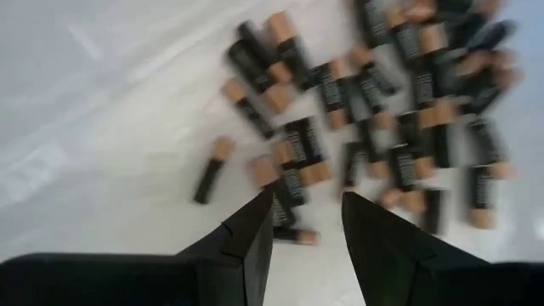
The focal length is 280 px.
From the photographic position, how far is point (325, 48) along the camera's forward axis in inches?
7.08

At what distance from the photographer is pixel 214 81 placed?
168 mm

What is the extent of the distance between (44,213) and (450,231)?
277mm

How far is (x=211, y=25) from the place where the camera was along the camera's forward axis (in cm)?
16.4

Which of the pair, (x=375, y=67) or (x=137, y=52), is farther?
(x=375, y=67)

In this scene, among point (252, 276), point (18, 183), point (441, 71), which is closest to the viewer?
point (252, 276)

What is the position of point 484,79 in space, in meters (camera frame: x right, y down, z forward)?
(0.149, -0.055, 0.193)

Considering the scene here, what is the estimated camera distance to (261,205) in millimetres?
91

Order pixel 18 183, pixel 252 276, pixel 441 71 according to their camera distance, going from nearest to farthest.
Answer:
pixel 252 276 → pixel 18 183 → pixel 441 71

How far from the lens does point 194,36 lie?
163 mm

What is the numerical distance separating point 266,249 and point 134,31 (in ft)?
0.474

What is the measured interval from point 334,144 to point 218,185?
81mm

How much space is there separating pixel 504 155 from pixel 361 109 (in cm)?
13.2

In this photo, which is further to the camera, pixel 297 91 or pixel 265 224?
pixel 297 91

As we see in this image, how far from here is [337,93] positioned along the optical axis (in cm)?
17.6

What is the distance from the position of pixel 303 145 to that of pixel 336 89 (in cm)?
4.2

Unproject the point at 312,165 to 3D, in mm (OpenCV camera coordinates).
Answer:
(24, 6, 176)

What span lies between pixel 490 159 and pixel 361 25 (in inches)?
5.46

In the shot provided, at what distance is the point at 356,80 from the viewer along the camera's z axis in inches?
7.10

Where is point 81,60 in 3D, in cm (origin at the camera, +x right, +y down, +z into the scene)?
(-10.8, -5.3, 15.2)

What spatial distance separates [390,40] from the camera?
188 millimetres

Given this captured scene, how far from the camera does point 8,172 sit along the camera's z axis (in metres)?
0.150

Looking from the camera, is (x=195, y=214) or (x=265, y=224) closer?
(x=265, y=224)
